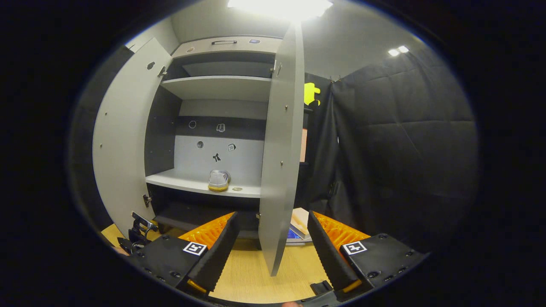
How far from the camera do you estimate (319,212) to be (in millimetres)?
1067

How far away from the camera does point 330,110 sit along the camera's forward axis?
104.9 centimetres

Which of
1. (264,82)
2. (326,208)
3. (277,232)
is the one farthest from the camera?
(326,208)

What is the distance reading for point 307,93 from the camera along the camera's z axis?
3.313 feet

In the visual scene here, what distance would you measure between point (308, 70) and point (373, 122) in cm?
81.4

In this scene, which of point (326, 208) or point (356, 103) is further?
point (326, 208)

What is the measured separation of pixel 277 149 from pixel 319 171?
892 millimetres

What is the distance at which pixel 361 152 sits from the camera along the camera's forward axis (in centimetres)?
77.0

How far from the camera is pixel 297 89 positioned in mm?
178

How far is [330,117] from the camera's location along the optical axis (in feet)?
3.443

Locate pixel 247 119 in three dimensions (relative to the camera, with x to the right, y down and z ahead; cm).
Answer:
(-13.3, -21.5, 66.8)

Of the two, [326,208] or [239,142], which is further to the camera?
[326,208]

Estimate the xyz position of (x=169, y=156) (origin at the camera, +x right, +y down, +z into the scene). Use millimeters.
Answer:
(-537, 0, 559)

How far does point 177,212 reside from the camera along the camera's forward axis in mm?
458

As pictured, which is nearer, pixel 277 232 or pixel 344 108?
pixel 277 232

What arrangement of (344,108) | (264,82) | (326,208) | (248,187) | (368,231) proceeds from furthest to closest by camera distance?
(326,208) > (344,108) > (368,231) > (248,187) > (264,82)

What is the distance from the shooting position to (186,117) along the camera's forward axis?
23.73 inches

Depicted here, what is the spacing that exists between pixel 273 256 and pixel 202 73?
86.7 centimetres

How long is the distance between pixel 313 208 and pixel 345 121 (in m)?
0.849

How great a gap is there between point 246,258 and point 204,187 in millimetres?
360

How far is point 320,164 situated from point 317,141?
212mm

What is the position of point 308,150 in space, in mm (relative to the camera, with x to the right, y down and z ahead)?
(273, -52, 1039)

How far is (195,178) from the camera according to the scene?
0.537m
